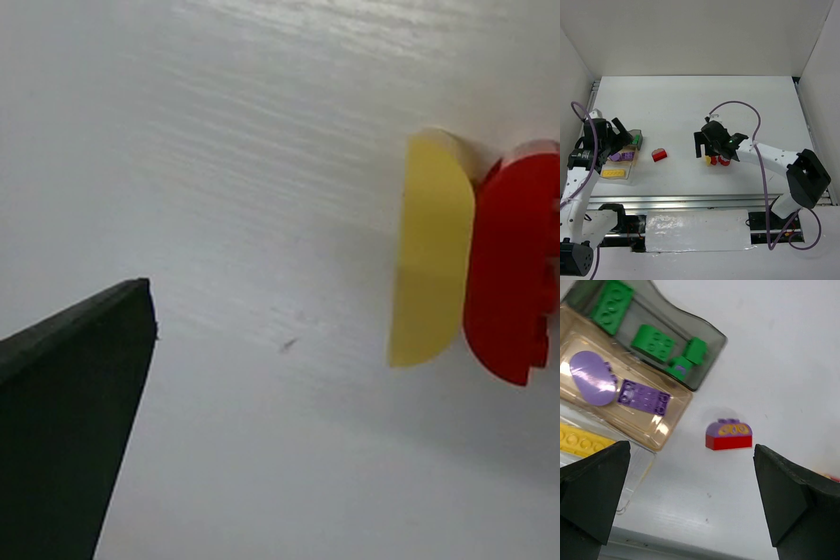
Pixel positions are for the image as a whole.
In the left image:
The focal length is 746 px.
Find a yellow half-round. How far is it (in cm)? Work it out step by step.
Position in the image: (430, 250)
Endpoints: (397, 246), (470, 252)
Size in pixels = √((470 − 397)² + (252 − 246)²) = 73 px
True size ≈ 1.9 cm
Depth = focal length × true size ÷ size in pixels = 746 × 1.9 ÷ 73 = 19.4 cm
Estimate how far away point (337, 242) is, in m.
0.232
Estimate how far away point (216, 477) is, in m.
0.258
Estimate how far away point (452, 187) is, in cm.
19.1
